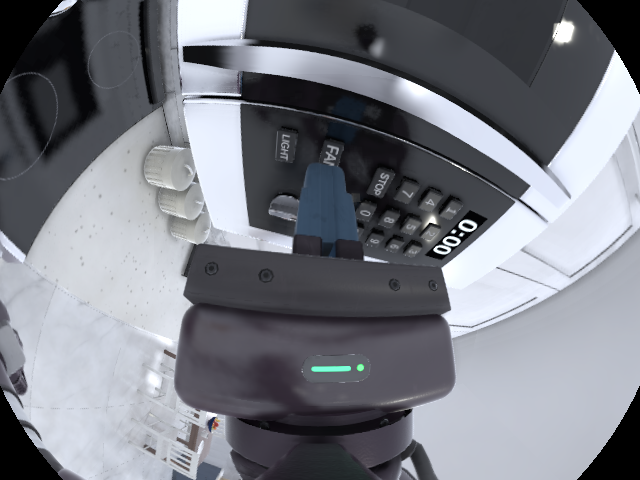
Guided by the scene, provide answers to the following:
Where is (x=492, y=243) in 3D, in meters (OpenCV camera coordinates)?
(0.202, 0.004, 0.191)

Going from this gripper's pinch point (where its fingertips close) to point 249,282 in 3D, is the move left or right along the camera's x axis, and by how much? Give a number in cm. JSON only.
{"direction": "left", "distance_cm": 2.1}

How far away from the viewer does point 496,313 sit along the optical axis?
571 mm

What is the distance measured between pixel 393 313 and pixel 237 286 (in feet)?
0.16

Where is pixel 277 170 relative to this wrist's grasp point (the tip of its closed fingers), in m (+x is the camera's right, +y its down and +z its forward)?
(-0.037, -0.028, 0.046)

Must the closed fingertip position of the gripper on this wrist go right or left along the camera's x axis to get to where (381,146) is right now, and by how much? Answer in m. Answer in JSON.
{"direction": "right", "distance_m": 0.044}

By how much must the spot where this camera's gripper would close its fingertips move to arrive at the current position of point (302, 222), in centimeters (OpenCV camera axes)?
(-0.7, 2.5, -4.2)

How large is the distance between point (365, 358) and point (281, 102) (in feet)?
0.50

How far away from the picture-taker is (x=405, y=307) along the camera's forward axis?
0.07 metres

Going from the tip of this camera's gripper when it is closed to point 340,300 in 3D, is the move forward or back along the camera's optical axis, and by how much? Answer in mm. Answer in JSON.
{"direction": "back", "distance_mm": 65}

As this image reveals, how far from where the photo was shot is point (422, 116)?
0.212 ft

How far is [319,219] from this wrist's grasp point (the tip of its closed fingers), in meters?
0.05

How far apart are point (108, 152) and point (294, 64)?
658mm

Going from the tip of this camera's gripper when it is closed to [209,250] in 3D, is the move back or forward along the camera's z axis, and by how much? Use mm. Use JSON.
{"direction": "back", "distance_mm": 64}

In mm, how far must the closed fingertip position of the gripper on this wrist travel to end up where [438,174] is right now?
97

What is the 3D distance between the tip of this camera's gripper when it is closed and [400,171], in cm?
7.1

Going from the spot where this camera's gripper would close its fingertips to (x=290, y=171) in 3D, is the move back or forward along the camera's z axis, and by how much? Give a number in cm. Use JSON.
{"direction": "forward", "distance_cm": 4.5}

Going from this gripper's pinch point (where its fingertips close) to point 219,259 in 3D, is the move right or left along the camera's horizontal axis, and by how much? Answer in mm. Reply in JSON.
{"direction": "left", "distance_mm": 32}

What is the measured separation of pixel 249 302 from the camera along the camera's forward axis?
5.7 centimetres

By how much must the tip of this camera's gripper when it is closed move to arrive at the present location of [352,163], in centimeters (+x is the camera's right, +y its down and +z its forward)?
(2.5, -2.7, 2.8)
